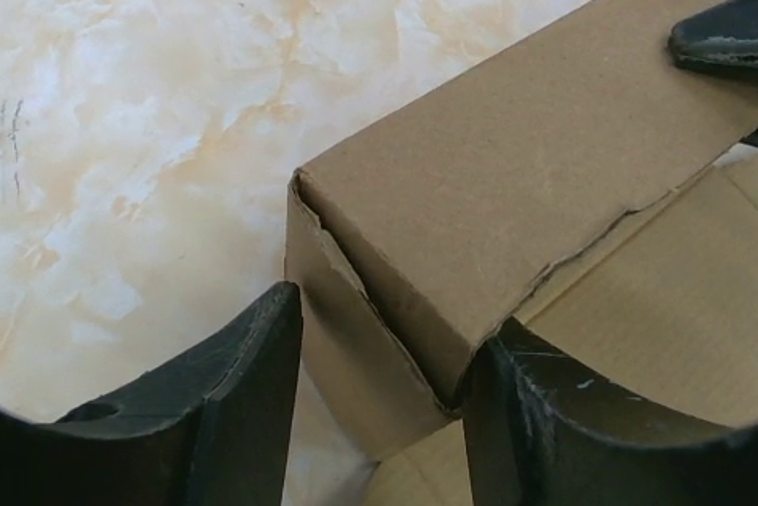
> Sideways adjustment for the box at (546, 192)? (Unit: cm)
3.1 right
